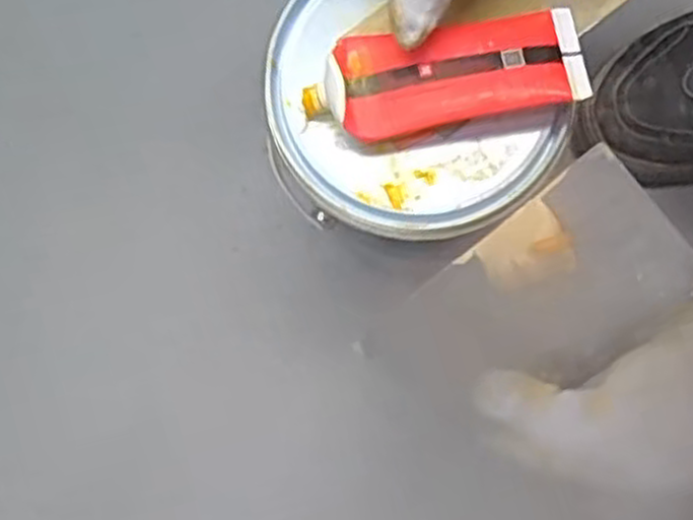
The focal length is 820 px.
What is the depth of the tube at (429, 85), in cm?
39.0
